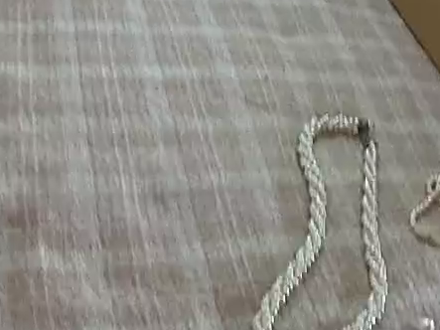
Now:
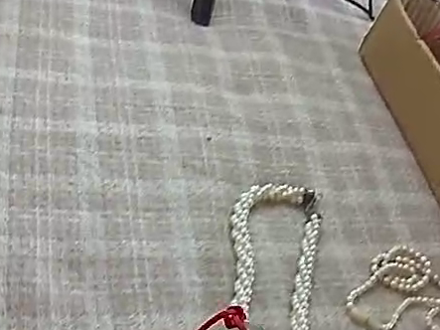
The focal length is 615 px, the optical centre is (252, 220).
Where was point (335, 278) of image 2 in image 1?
[395, 200]
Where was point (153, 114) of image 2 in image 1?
[211, 57]
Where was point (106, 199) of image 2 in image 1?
[180, 136]
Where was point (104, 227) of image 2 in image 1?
[182, 162]
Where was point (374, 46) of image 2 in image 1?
out of view
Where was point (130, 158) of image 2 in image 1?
[196, 98]
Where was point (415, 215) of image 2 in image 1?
out of view
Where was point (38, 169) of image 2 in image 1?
[111, 112]
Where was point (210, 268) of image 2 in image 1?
[284, 195]
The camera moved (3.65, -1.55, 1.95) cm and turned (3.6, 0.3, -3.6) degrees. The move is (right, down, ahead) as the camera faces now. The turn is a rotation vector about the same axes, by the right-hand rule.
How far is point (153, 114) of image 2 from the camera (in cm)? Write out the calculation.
Match in image 1: (211, 57)
Lens distortion: small
Without the rotation = (211, 57) rotated by (-3.6, -0.3, 3.6) degrees = (217, 95)
Parallax in x = 217 - 153 = 64 px
Pixels from centre = 217 - 252 = -35 px
Depth = (focal length · move right - pixels from centre · move ahead) / parallax = (615 · 3.65 - (-35) · 1.95) / 64 = (2244.75 - (-68.25)) / 64 = 2313 / 64 = 36.1 cm
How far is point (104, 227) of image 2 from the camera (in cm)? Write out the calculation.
Match in image 1: (182, 162)
Lens distortion: small
Without the rotation = (182, 162) rotated by (-3.6, -0.3, 3.6) degrees = (182, 196)
Parallax in x = 182 - 104 = 78 px
Pixels from centre = 182 - 252 = -70 px
Depth = (focal length · move right - pixels from centre · move ahead) / parallax = (615 · 3.65 - (-70) · 1.95) / 78 = (2244.75 - (-136.5)) / 78 = 2381.25 / 78 = 30.5 cm
